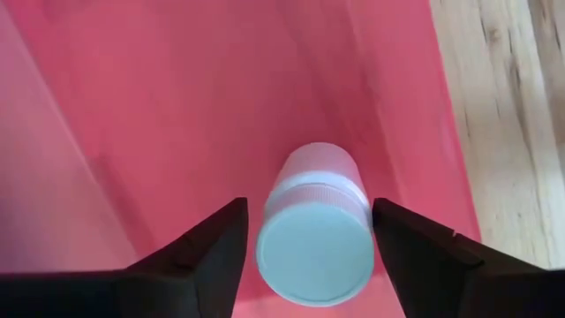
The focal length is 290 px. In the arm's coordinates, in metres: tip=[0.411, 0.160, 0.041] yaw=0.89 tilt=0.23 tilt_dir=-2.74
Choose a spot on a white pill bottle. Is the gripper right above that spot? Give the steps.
White pill bottle: pixel (313, 256)
Where the gripper would land: (315, 207)
Offset right in the picture ≈ 0.002 m
Offset up in the picture ≈ -0.006 m
Picture right, in the arm's axes = (cos(yaw), sin(yaw)) = (cos(0.89), sin(0.89)) = (0.629, 0.777)
Picture up, in the arm's axes = (-sin(yaw), cos(yaw)) = (-0.777, 0.629)
Move = offset right × picture right + offset up × picture up = 0.002 × (0.629, 0.777) + (-0.006) × (-0.777, 0.629) = (0.006, -0.002) m
New position = tip + move = (0.411, 0.160) + (0.006, -0.002) = (0.417, 0.158) m
Distance to move = √(0.006² + (-0.002)²) = 0.006 m
Lined up (within 0.02 m)? 0.006 < 0.02, so yes
